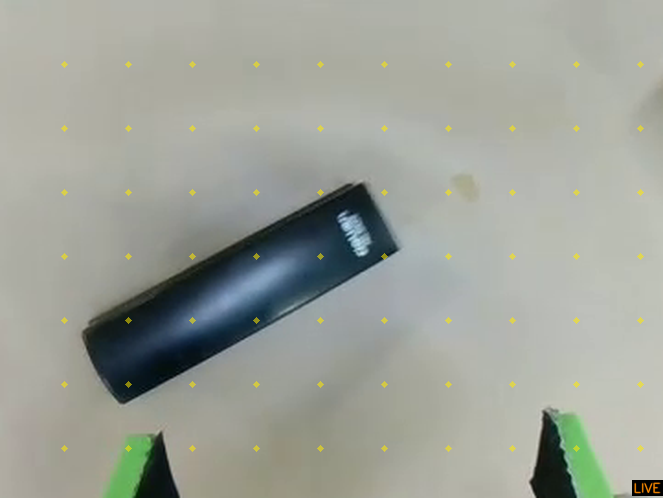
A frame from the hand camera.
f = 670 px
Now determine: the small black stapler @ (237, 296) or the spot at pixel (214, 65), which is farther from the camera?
the spot at pixel (214, 65)
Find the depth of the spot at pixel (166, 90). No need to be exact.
256 mm
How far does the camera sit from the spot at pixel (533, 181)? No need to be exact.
276 mm
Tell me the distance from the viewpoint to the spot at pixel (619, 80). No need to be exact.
282 mm
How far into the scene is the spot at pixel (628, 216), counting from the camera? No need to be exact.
282 mm
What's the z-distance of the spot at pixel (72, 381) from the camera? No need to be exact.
249 mm
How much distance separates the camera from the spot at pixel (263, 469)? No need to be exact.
259 mm
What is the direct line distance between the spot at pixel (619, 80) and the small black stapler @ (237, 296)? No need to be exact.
201 mm
